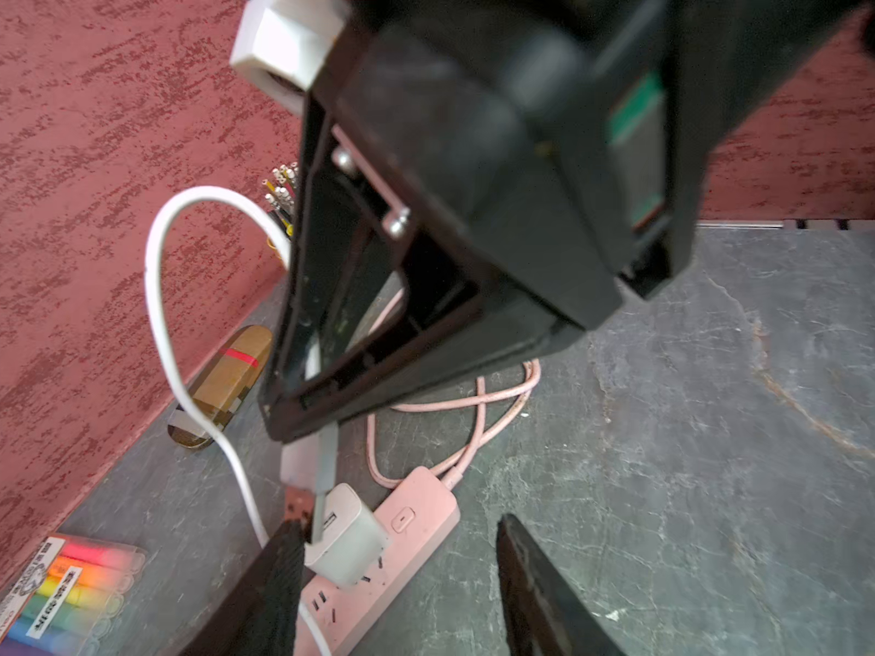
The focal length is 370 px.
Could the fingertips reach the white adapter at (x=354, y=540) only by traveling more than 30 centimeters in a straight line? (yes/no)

no

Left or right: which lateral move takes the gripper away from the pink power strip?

left

